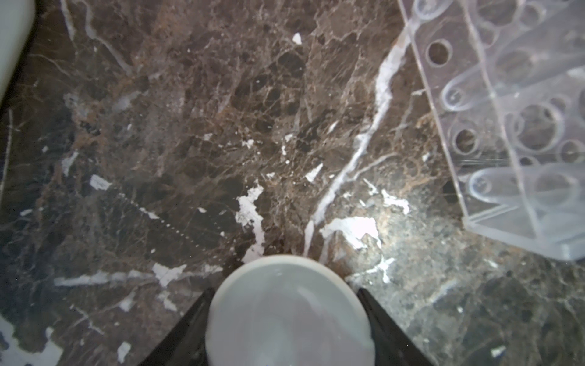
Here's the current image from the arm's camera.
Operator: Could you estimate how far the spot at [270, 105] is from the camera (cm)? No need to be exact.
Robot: Its depth is about 10 cm.
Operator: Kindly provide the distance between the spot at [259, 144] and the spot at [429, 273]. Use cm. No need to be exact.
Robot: Just about 10 cm.
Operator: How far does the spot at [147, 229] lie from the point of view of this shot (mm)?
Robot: 107 mm, roughly.
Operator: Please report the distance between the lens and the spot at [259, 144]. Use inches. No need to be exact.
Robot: The camera is 4 in from the spot at [259, 144].
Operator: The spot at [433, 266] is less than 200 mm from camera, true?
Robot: Yes
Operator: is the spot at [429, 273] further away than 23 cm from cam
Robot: No
